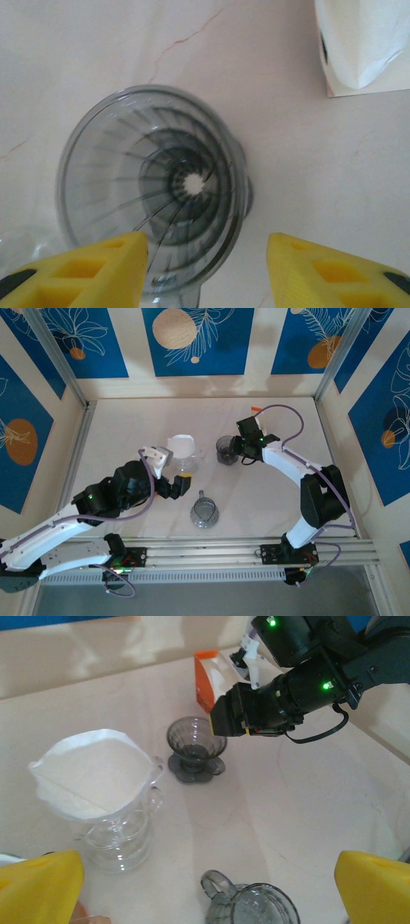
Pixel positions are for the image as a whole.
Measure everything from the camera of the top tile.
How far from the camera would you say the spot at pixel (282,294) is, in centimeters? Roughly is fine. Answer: The spot at pixel (282,294) sits about 8 centimeters away.
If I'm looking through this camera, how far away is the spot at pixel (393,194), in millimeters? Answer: Around 162 millimeters.
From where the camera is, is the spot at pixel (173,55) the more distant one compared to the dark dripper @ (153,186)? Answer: Yes
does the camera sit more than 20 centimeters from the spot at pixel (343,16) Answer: No
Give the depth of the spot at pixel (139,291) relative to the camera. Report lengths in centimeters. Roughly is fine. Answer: The camera is 9 centimeters from the spot at pixel (139,291).
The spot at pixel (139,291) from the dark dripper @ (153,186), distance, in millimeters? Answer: Best guess: 100 millimeters.
